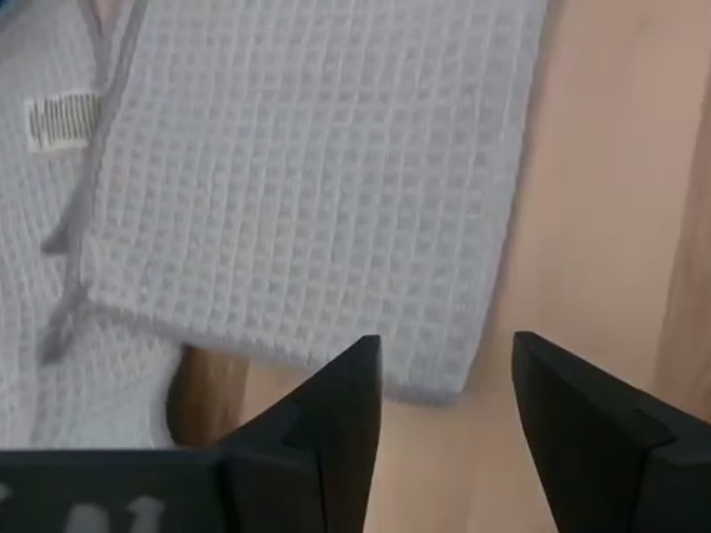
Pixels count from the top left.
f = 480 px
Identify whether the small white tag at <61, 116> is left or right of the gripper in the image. left
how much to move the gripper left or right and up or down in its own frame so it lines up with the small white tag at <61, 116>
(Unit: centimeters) left 15.9cm, up 4.8cm
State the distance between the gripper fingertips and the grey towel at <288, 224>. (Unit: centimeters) 8.8cm
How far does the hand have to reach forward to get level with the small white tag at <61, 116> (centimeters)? 12.1cm
